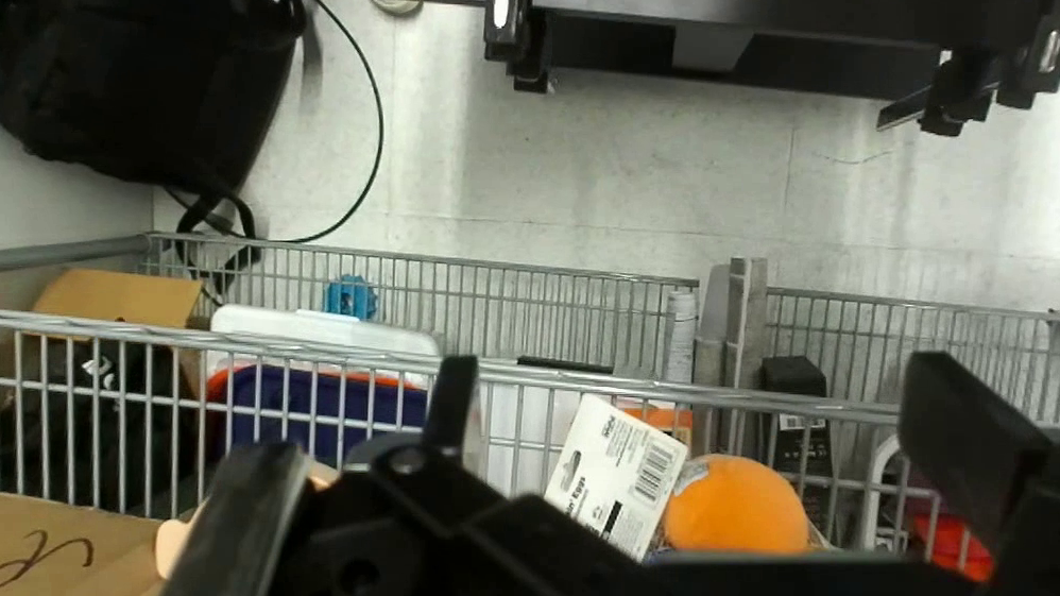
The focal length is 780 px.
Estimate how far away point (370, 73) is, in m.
1.206
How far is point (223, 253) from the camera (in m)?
1.234
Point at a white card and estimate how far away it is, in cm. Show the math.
Location: (620, 464)
Opposite edges: (560, 454), (667, 500)
Apparent span = sqrt((667 - 560)^2 + (500 - 454)^2) = 116 px
Real span ≈ 7.5 cm
Depth = focal length * real span / apparent span = 780 * 7.5 / 116 = 50.4 cm
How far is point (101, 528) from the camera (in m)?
0.525
